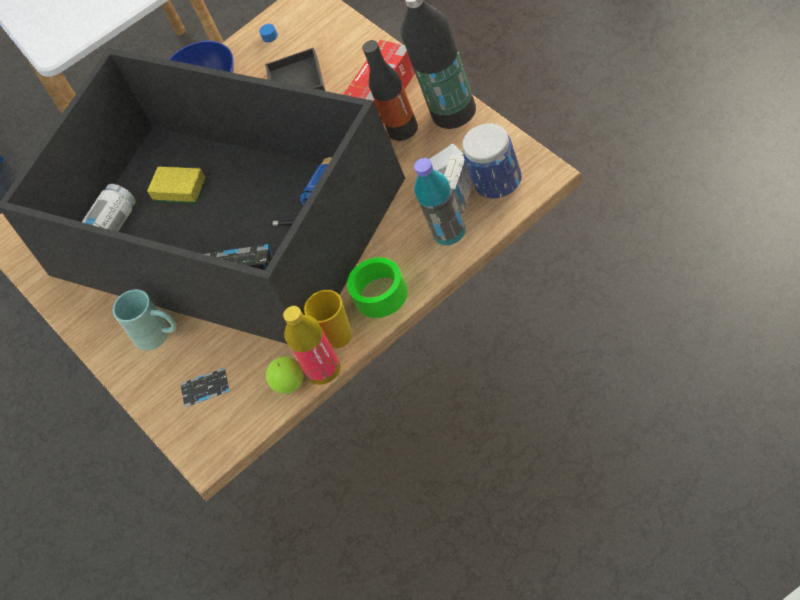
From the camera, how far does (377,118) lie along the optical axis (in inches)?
112.43

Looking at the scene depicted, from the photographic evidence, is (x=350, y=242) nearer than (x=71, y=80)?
Yes

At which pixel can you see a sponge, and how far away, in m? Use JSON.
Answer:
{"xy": [177, 185], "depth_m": 3.094}

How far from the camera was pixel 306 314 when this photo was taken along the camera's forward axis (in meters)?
2.75

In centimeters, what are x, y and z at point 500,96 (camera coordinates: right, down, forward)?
(24.6, -49.9, 392.0)

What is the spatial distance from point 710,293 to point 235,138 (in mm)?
1075

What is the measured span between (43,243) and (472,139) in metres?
0.82

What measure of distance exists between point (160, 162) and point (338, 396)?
0.69 metres

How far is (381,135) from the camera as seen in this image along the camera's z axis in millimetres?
2883

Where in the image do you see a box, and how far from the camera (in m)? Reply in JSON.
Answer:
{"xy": [459, 180], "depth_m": 2.877}

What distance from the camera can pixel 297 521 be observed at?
11.079 feet

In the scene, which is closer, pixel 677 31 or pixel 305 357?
pixel 305 357

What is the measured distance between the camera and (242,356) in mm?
2860

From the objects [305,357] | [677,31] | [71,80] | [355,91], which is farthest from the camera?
[71,80]

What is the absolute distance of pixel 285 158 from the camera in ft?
10.20

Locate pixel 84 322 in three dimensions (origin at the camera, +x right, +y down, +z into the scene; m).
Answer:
(-0.593, 0.042, 3.006)

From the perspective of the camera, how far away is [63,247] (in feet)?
9.66

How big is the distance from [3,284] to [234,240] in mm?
1194

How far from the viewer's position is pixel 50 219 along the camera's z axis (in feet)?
9.42
